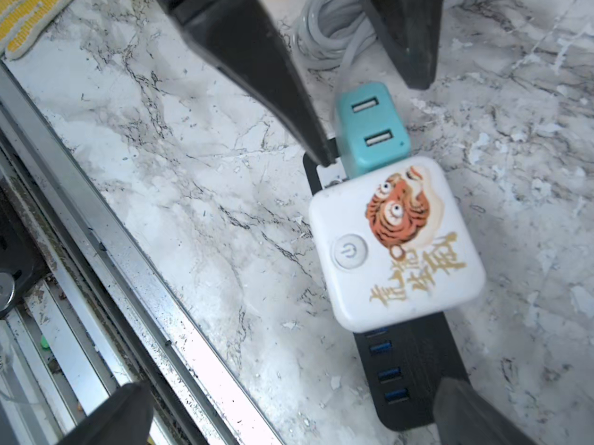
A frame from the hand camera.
how do i move the hand so it points straight at the teal plug, left/right and up/down
Answer in a sentence. -> The alignment correction needed for the teal plug in the gripper's own frame is 3.9 cm to the right and 5.4 cm up.
depth from camera for the teal plug
Answer in a sentence. -> From the lens, the teal plug is about 14.1 cm away.
